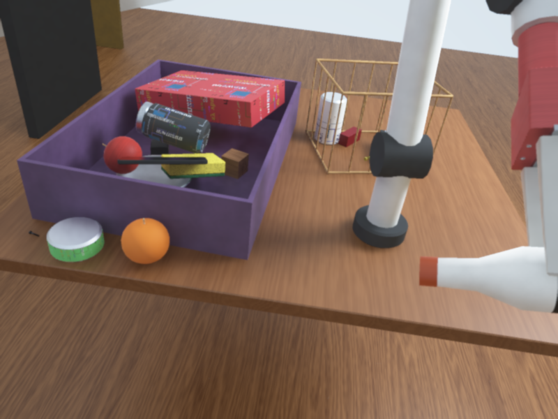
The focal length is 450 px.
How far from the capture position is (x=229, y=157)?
0.974 m

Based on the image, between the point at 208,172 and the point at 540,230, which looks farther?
the point at 208,172

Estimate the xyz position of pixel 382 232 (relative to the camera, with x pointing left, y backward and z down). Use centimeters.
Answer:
(-19.0, -82.4, 4.3)

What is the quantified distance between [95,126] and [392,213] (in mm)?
640

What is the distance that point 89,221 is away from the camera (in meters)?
0.767

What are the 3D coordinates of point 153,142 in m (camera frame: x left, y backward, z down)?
(0.283, -1.008, -0.151)

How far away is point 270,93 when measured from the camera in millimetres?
1036

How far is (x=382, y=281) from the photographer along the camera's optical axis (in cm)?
77.0

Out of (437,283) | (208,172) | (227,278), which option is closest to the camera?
(437,283)

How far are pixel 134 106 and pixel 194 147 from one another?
307 mm

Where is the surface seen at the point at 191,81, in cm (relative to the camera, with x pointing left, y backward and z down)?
(21.4, -109.7, -31.3)

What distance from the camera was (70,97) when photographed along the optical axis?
8.610 feet

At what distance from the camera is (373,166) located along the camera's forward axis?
2.603ft

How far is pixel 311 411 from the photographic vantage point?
127.3 cm

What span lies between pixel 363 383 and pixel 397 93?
3.148 feet

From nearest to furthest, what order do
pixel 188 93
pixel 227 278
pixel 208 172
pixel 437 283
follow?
pixel 437 283, pixel 227 278, pixel 208 172, pixel 188 93

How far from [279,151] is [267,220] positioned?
17.3 centimetres

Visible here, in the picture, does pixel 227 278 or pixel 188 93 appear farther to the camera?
pixel 188 93

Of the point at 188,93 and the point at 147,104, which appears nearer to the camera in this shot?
the point at 147,104

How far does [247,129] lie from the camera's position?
1199 mm

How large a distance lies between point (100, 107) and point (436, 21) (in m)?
0.685

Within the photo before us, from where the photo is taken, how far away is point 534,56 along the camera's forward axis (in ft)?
1.498

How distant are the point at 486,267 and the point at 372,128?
0.921 meters
